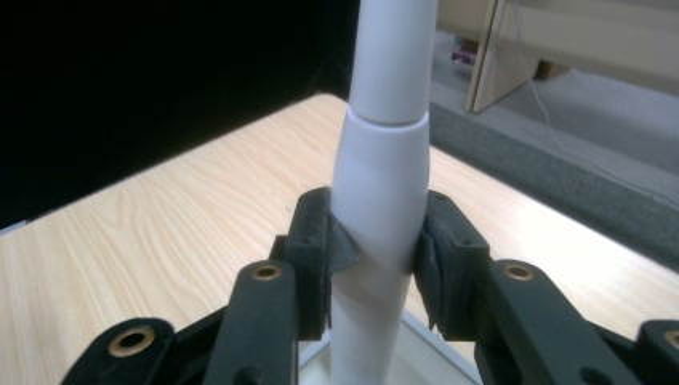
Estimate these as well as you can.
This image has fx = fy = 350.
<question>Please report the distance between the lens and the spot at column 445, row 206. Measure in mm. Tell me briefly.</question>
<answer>Looks like 93mm.</answer>
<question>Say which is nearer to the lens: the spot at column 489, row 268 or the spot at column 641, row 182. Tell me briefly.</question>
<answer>Looks like the spot at column 489, row 268.</answer>
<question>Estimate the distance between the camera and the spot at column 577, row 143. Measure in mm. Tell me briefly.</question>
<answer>Around 1558mm.</answer>
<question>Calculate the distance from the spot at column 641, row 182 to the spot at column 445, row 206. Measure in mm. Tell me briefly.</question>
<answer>About 1740mm, straight-line.</answer>
